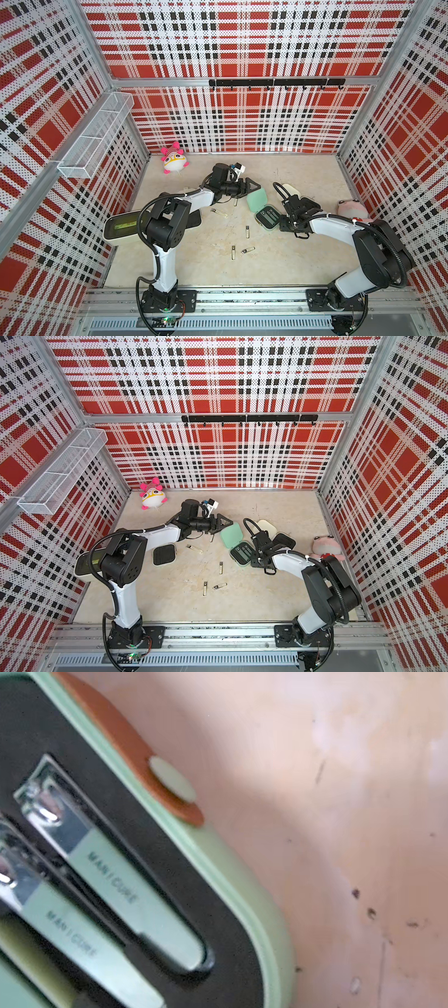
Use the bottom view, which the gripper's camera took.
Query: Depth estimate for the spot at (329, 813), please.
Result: roughly 9.5 cm
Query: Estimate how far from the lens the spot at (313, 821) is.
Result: roughly 9.6 cm
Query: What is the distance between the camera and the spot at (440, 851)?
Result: roughly 8.6 cm
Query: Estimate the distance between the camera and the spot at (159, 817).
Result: roughly 9.2 cm
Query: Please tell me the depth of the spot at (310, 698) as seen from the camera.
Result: roughly 9.7 cm
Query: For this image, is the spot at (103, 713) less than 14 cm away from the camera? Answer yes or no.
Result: yes
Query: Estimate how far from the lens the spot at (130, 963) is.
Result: roughly 9.7 cm
